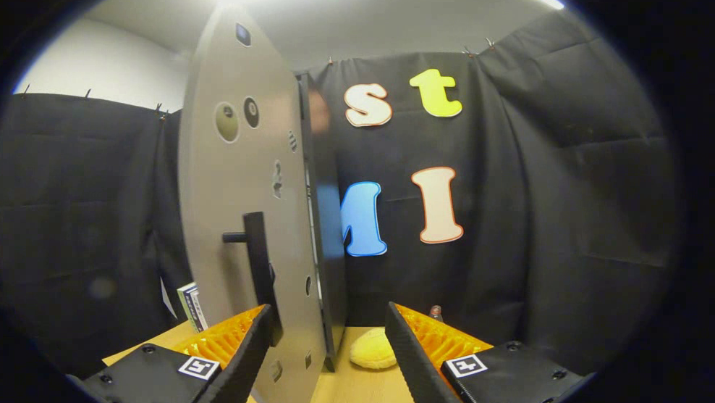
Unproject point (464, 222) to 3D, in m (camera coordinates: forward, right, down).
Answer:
(0.790, 0.385, 0.079)

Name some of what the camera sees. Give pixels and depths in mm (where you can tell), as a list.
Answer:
- grey flat cabinet door [243, 220]
- pale yellow soft shoe [372, 350]: 553 mm
- dark straight bar handle [257, 263]
- small white box [192, 304]: 615 mm
- shoe cabinet [328, 233]
- white ceiling [385, 9]

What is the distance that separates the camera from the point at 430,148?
2.711ft

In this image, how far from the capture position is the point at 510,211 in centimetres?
73.8

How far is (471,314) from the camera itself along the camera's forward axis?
2.483 ft

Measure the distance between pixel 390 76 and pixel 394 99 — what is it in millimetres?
141

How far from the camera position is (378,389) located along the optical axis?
16.86 inches

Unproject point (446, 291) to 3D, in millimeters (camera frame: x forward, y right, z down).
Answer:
(786, 341, 377)

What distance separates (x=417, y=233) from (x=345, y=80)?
0.760 m

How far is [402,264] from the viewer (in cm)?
81.4

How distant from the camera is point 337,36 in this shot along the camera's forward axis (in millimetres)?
949

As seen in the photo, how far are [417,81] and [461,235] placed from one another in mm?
717

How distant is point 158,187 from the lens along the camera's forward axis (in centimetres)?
90.2

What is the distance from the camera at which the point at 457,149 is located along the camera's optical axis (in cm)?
80.8

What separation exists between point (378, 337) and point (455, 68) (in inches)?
47.53

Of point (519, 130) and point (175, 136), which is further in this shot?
point (175, 136)

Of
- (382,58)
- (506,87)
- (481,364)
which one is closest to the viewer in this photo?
(481,364)

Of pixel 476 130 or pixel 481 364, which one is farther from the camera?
pixel 476 130
